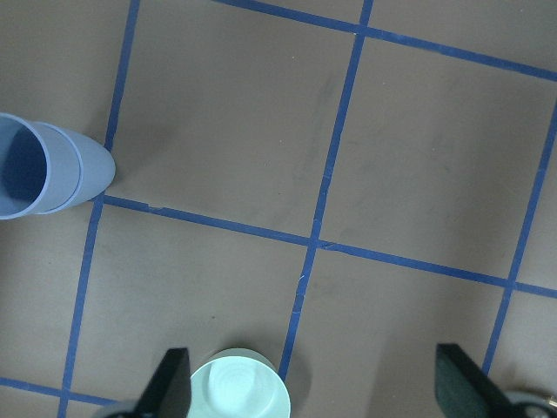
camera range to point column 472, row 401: 117 millimetres.
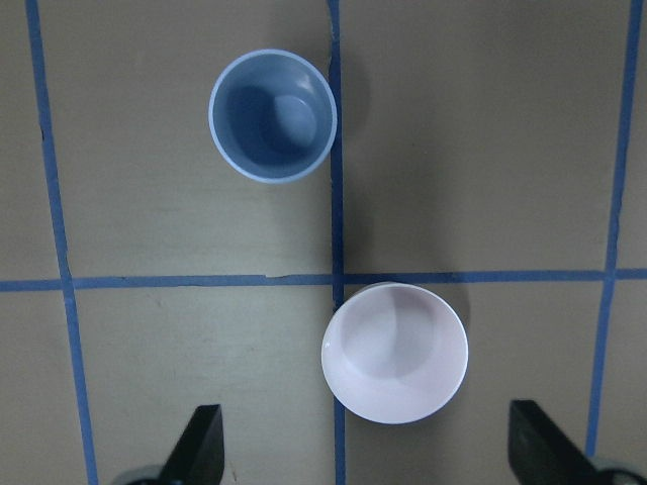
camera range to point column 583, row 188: 397 millimetres.
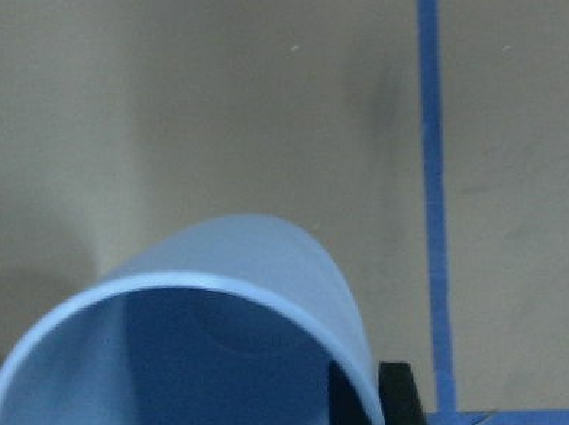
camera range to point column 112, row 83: 341 millimetres.
